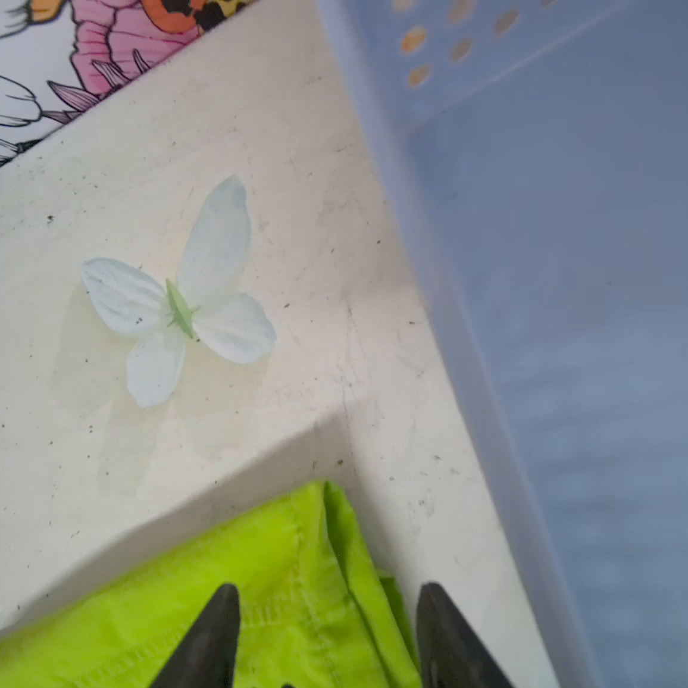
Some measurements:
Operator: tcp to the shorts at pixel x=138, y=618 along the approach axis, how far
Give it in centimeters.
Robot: About 5.7 cm.
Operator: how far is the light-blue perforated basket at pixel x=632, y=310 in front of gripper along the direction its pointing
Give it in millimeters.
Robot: Roughly 68 mm ahead of the tips.
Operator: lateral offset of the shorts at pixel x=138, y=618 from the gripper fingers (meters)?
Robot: Close to 0.086 m left.
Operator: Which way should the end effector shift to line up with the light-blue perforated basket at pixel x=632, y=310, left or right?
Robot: My answer: right.
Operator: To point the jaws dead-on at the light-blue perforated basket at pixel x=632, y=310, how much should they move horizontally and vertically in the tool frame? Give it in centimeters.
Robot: Move the gripper 10.5 cm right and 4.5 cm up.
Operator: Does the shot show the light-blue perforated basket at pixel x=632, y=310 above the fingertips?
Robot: Yes.
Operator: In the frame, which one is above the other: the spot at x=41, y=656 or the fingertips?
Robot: The fingertips appear above the spot at x=41, y=656 in the frame.
